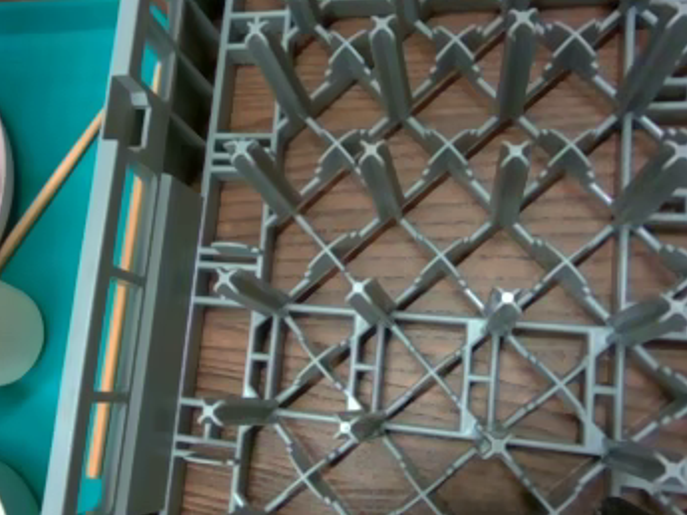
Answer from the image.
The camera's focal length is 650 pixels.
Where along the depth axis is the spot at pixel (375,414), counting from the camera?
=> 30.0 centimeters
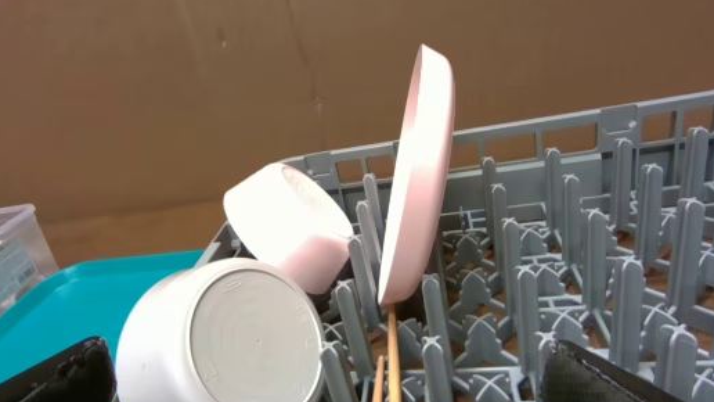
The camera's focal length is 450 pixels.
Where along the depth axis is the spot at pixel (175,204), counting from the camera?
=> 71.1 centimeters
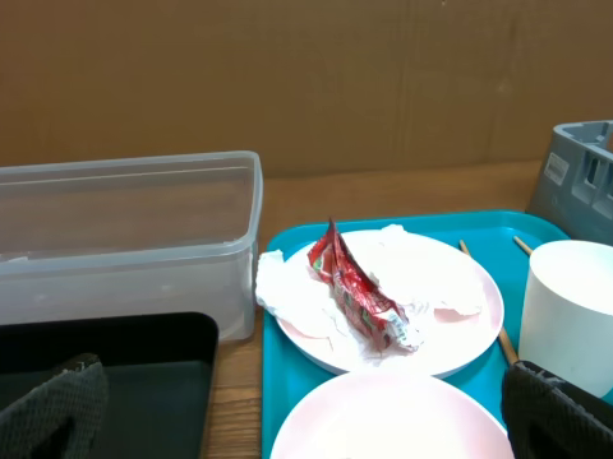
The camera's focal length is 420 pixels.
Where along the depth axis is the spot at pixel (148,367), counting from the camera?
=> 30.9 centimeters
